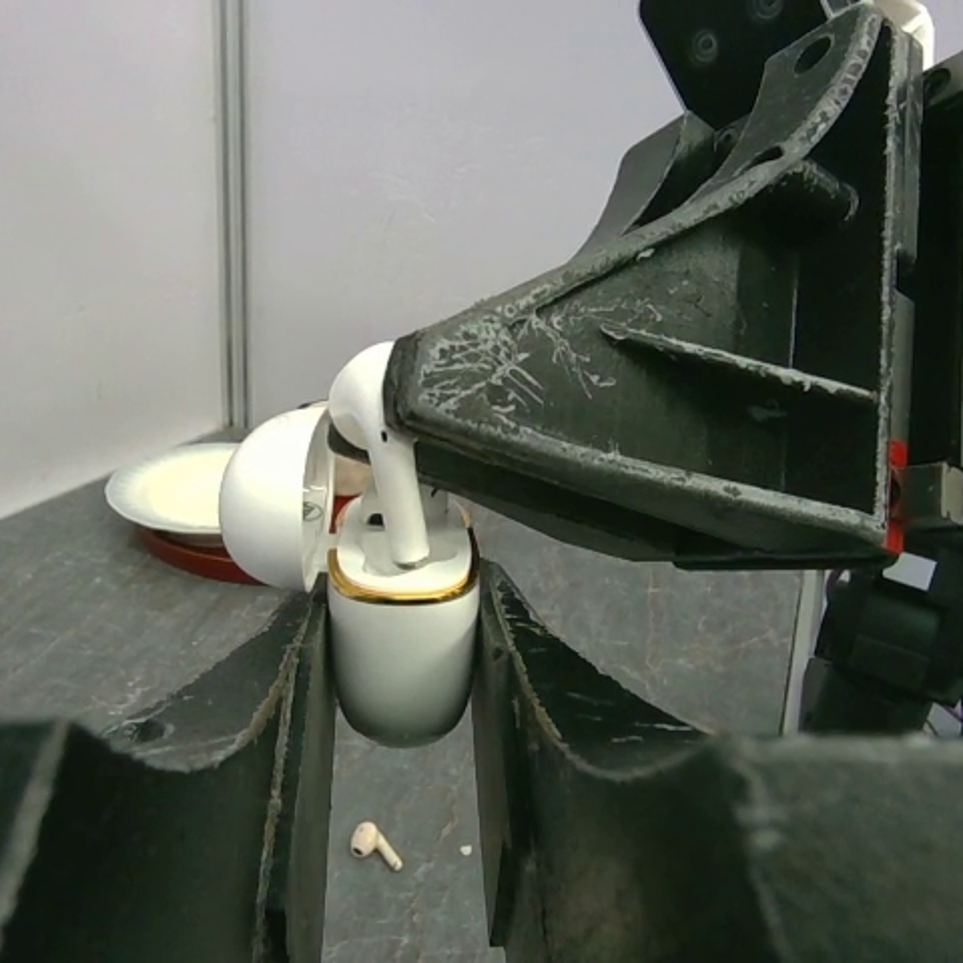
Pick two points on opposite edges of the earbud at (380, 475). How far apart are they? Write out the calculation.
Physical size ≈ 3.0 cm
Endpoints: (356, 357), (400, 567)
Size in pixels = sqrt((400 - 356)^2 + (567 - 357)^2) = 215 px
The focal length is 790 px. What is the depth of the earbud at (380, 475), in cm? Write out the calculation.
Distance = focal length * physical size / size in pixels = 790 * 3.0 / 215 = 11.0 cm
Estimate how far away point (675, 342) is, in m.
0.121
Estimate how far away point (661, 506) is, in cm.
12.1
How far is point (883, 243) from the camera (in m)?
0.133
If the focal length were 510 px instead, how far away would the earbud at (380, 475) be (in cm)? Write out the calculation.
Distance = focal length * physical size / size in pixels = 510 * 3.0 / 215 = 7.1 cm
